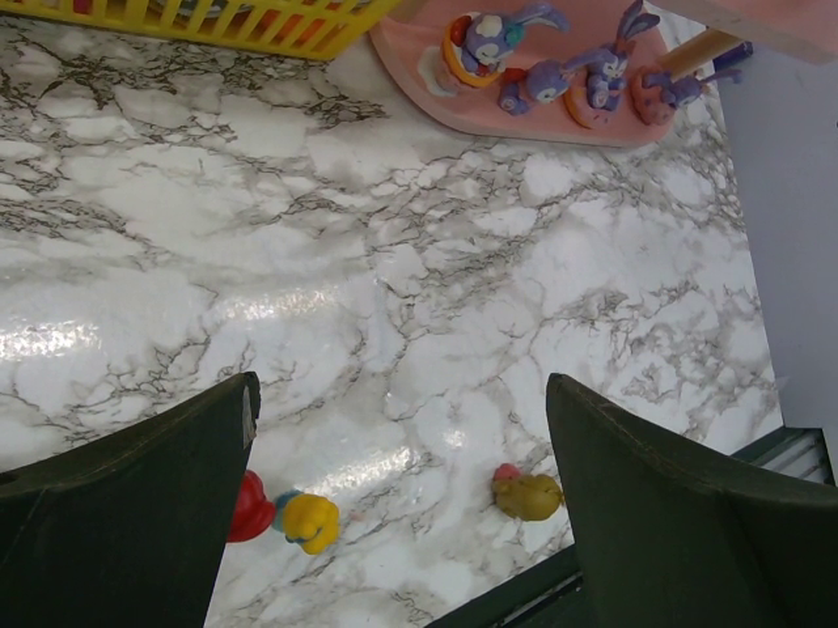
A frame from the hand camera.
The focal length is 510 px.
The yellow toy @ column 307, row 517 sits 27.5 cm from the camera.
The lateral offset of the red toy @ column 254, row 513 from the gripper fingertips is 8.0 cm left.
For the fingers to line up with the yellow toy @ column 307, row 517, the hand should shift 5.6 cm left.
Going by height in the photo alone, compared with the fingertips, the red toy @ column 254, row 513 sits lower.
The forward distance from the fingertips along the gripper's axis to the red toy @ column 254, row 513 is 1.1 cm.
